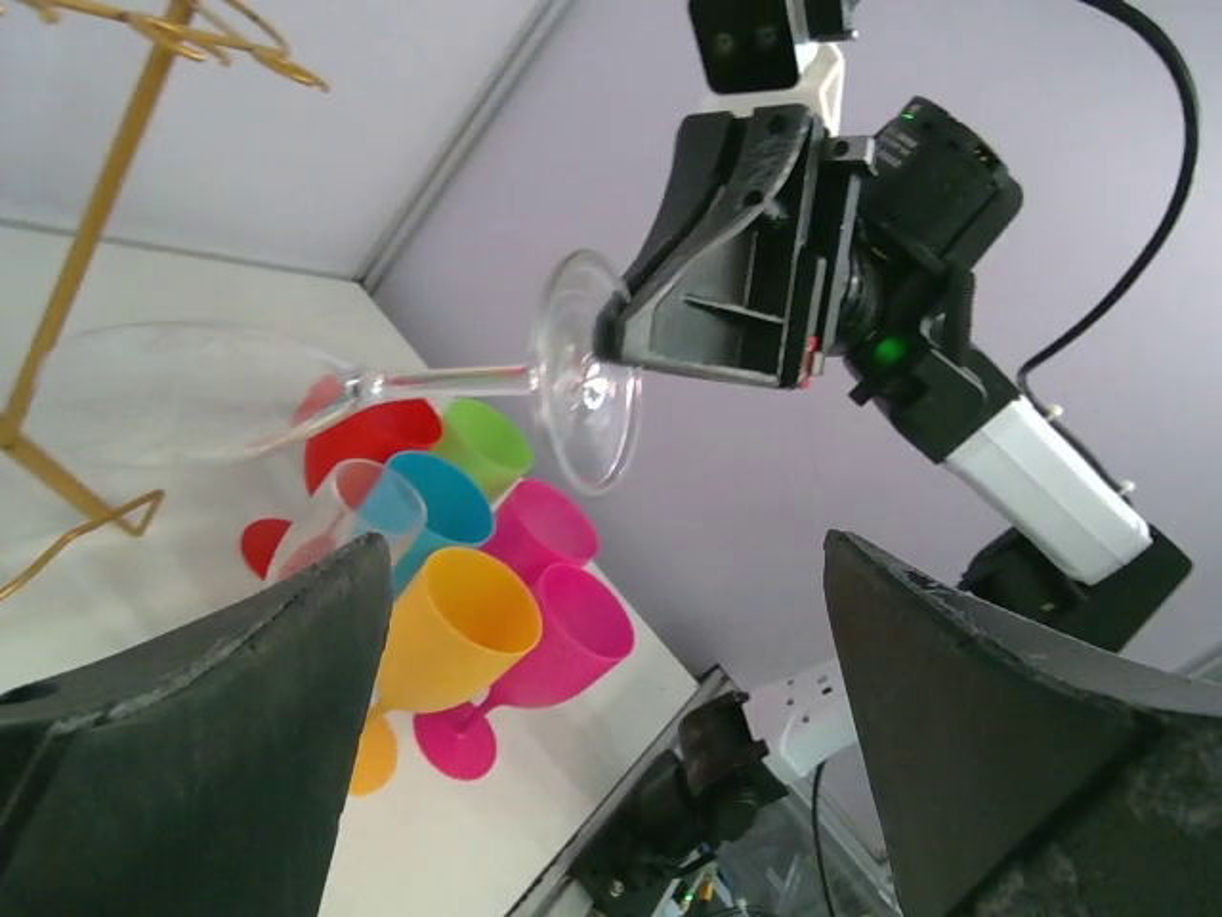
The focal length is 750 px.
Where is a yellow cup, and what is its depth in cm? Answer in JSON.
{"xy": [430, 669], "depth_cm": 42.6}
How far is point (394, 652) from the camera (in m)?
0.43
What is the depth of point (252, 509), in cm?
60.3
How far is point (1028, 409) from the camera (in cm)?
40.5
